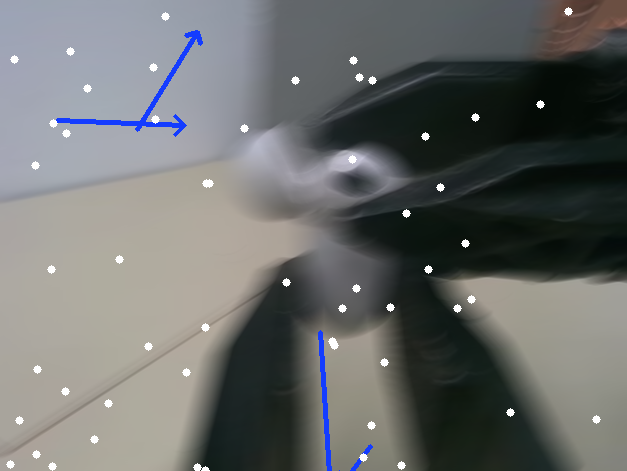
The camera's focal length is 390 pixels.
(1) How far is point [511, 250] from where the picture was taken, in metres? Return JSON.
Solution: {"value_m": 0.070}
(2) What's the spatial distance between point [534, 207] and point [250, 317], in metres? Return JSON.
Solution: {"value_m": 0.052}
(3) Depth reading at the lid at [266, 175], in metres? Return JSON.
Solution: {"value_m": 0.078}
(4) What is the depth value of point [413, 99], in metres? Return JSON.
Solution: {"value_m": 0.086}
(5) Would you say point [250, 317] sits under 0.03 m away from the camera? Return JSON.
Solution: {"value": false}
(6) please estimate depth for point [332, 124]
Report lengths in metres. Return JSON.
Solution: {"value_m": 0.087}
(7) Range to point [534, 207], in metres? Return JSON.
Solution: {"value_m": 0.063}
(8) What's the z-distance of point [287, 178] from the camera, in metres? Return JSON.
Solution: {"value_m": 0.077}
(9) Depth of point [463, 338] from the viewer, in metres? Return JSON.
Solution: {"value_m": 0.064}
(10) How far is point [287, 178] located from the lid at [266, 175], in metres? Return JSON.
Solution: {"value_m": 0.004}
